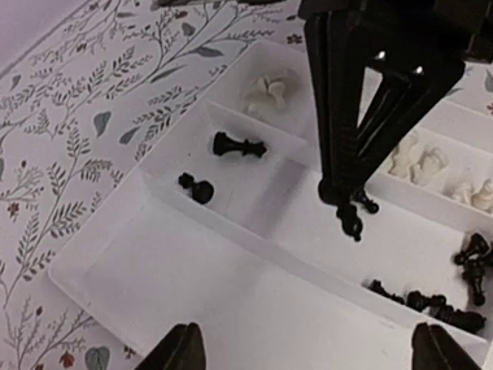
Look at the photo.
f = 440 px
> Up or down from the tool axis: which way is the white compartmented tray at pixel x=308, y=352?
down
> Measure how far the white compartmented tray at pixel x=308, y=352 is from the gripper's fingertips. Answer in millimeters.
174 mm
